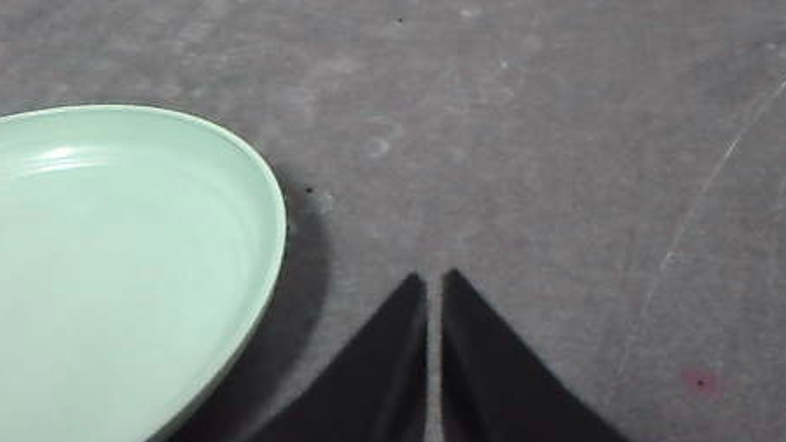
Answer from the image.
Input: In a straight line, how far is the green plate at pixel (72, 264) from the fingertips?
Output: about 0.229 metres
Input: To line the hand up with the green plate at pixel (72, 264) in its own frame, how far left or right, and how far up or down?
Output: 0.138 metres left, 0.093 metres down
